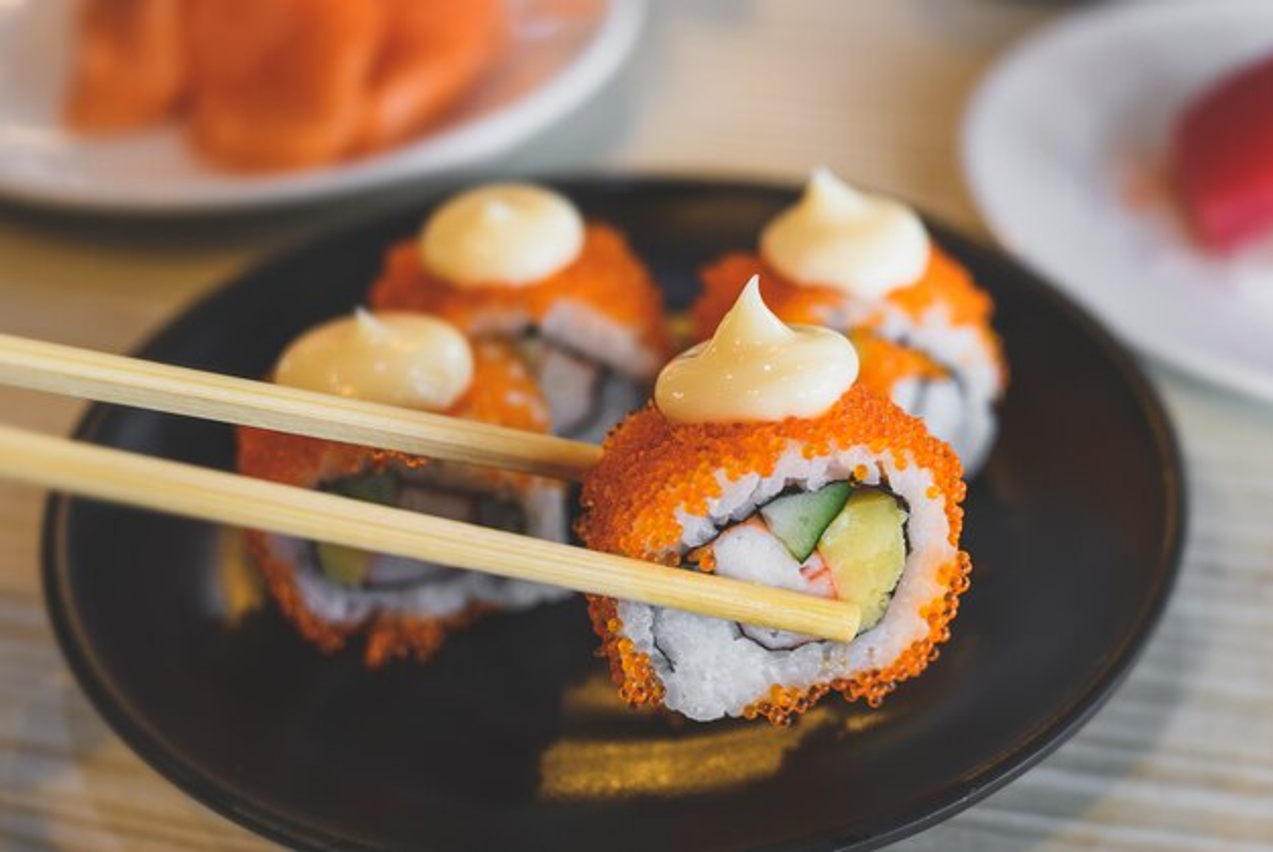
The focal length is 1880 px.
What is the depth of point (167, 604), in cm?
25.3
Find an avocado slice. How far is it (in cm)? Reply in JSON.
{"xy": [867, 552], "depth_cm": 22.1}
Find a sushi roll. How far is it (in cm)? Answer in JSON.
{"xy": [777, 521], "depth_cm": 22.1}
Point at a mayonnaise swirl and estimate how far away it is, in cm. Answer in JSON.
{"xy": [757, 369], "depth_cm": 21.5}
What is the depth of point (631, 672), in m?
0.222
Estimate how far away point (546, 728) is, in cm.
24.2
